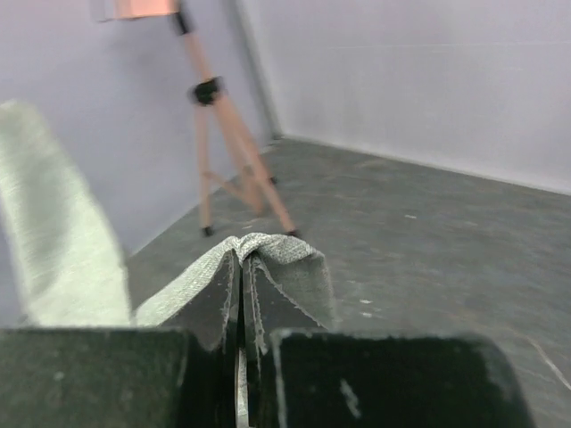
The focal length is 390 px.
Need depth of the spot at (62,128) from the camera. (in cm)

73.2 cm

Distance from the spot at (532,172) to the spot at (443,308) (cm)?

32.6 cm

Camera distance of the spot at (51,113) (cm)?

71.0 cm

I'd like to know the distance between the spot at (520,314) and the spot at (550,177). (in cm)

28.7 cm

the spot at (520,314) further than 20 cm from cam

Yep

